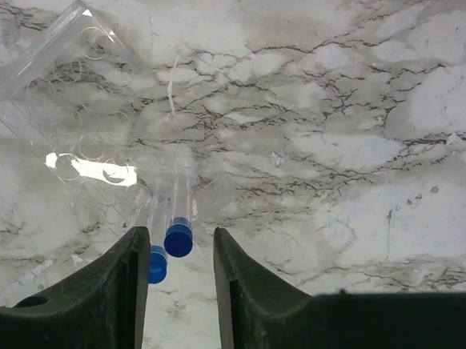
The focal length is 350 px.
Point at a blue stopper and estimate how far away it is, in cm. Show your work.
Position in the image: (178, 242)
Edges: (165, 237), (192, 237)
Size in pixels = 192 - 165 = 27 px
Real size ≈ 1.2 cm
Distance = focal length × real size / size in pixels = 350 × 1.2 / 27 = 15.6 cm
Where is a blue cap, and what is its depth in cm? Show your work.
Position in the image: (157, 262)
Edges: (156, 282), (159, 246)
Size in pixels = √((159 - 156)² + (282 - 246)²) = 36 px
Real size ≈ 1.8 cm
Distance = focal length × real size / size in pixels = 350 × 1.8 / 36 = 17.5 cm
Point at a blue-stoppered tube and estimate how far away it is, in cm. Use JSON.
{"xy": [157, 221], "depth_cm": 24.7}
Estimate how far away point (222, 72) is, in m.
0.214
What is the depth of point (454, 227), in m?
0.261
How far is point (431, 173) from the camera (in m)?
0.244
